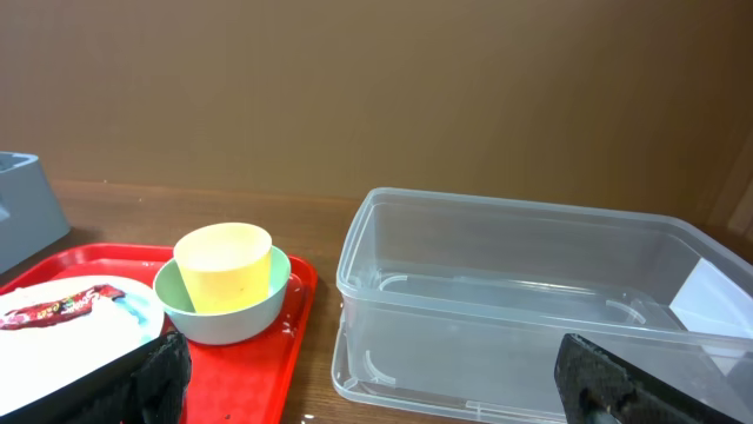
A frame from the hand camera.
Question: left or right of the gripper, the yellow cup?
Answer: left

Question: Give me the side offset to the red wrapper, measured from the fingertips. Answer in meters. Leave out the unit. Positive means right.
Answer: -0.277

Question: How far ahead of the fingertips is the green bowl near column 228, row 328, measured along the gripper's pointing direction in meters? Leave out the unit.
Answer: 0.170

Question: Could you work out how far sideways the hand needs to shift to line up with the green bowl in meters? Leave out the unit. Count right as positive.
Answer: -0.119

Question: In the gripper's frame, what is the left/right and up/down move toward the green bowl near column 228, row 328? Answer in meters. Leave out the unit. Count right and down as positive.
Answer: -0.119, 0.144

